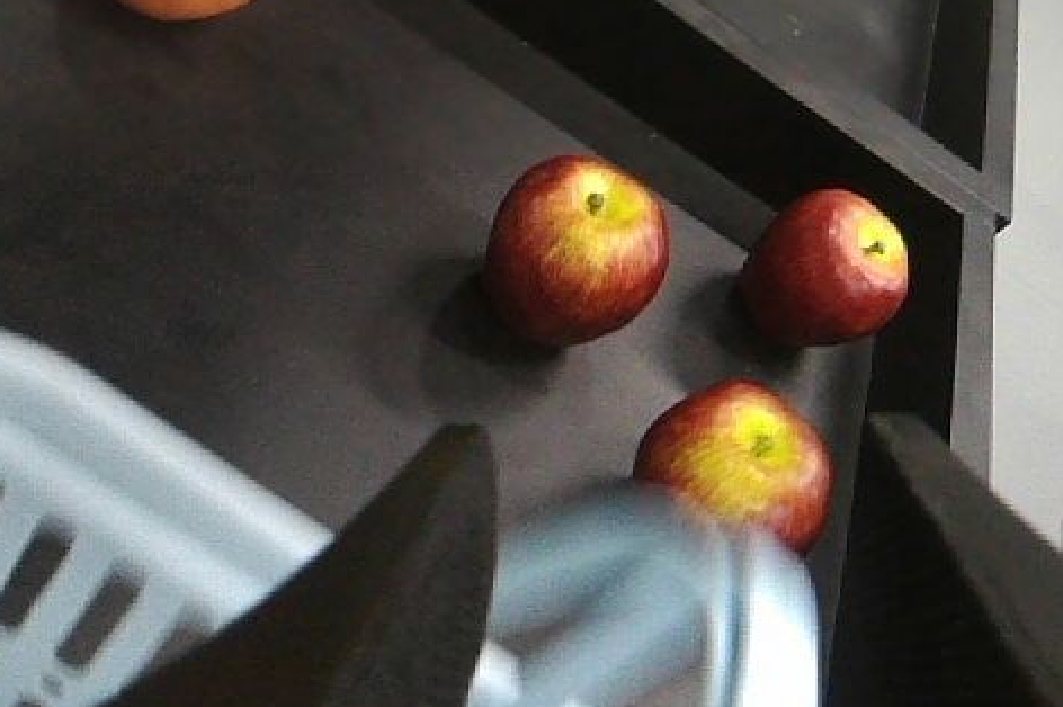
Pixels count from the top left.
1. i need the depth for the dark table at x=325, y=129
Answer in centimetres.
51.3 cm
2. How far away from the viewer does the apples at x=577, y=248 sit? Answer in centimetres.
44.6 cm
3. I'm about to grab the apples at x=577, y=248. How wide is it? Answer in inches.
2.9 in
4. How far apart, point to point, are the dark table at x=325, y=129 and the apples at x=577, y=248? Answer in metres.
0.150 m
